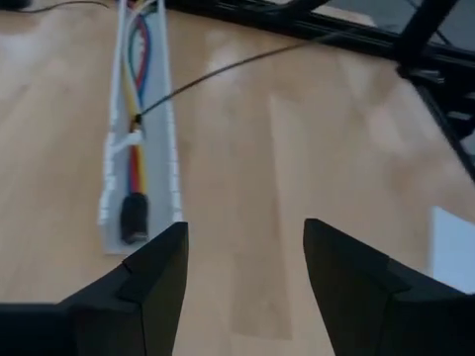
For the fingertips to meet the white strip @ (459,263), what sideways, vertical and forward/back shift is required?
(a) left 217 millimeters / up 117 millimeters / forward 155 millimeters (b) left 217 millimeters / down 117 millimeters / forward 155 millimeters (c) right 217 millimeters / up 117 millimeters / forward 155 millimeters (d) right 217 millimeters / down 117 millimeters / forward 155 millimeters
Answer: (d)
